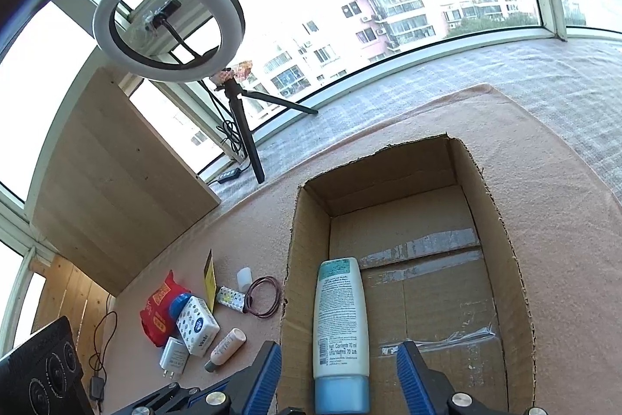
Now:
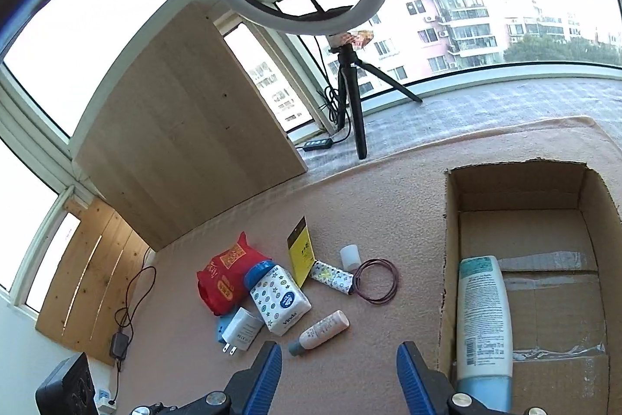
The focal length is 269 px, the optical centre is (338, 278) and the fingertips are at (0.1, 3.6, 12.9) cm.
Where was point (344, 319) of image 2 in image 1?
[240, 335]
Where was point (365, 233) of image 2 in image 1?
[257, 254]
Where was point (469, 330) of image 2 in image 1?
[322, 331]
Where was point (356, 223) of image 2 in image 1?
[251, 246]
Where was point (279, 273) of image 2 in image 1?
[193, 302]
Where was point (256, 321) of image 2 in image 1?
[183, 347]
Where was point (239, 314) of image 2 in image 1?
[168, 343]
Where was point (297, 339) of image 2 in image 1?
[210, 358]
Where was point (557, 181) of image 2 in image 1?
[421, 161]
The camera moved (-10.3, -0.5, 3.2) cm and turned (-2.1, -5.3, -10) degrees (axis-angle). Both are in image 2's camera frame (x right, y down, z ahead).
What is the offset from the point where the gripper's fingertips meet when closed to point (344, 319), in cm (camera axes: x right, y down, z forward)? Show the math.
Same point in image 1: (240, 335)
Lens distortion: too large to triangulate
Depth ≈ 27.3 cm
Right of the camera = (x - centre x) * depth / focal length = (344 - 338) * 27.3 / 269 = 0.6 cm
Down from the camera = (y - centre y) * depth / focal length = (319 - 278) * 27.3 / 269 = 4.2 cm
From the fingertips = (right, down, depth) - fingertips = (0.6, 4.2, 27.3) - (0.1, 3.6, 12.9) = (0.5, 0.6, 14.4) cm
Between the fingers? no
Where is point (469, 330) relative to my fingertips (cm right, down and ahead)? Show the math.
Same point in image 1: (322, 331)
Lens distortion: too large to triangulate
Depth ≈ 19.2 cm
Right of the camera ≈ 10.4 cm
Down from the camera ≈ 4.1 cm
From the fingertips = (right, down, depth) - fingertips = (10.4, 4.1, 19.2) - (0.1, 3.6, 12.9) = (10.3, 0.5, 6.3) cm
Between the fingers? no
